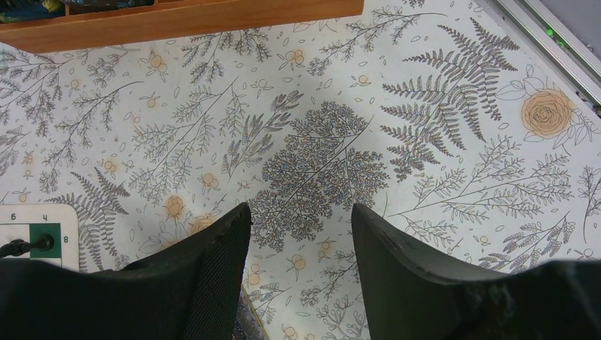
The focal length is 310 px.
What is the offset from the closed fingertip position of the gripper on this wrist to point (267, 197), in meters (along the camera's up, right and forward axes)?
(-0.004, -0.034, 0.145)

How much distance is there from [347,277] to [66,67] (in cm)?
36.1

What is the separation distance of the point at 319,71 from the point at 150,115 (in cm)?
17.6

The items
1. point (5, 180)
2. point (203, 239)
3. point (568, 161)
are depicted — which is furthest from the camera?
point (5, 180)

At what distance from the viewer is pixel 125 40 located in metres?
0.303

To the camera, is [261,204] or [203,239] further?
[261,204]

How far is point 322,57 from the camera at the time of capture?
28.8 cm

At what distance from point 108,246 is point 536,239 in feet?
1.346

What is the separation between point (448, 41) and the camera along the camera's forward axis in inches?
10.78

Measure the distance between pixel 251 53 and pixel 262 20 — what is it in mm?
32

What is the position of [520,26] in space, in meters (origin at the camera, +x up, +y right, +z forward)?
(0.130, 0.192, 0.268)

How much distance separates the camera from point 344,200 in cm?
28.6

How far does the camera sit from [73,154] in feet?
1.048

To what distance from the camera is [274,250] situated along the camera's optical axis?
29.4 centimetres

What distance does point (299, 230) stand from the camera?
291 millimetres

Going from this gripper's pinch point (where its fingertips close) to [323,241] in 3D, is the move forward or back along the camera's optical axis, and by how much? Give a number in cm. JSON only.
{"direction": "forward", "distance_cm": 13.9}

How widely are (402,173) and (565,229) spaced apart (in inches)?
5.72

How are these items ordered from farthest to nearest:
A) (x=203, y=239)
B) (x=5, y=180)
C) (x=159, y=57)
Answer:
(x=5, y=180), (x=159, y=57), (x=203, y=239)

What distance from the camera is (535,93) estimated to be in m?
0.265

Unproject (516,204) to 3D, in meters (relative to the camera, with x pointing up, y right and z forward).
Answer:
(-0.027, 0.187, 0.267)

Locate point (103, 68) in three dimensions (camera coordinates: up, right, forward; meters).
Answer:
(0.109, -0.208, 0.315)

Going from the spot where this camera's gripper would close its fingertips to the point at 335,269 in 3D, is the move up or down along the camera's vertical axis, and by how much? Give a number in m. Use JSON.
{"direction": "down", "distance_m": 0.072}

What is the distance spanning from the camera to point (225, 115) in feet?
0.982

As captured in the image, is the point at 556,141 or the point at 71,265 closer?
the point at 556,141

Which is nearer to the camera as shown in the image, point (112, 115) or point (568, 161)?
point (568, 161)

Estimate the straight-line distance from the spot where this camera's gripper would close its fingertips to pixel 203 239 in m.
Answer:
0.060

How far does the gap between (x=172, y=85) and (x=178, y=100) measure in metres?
0.016
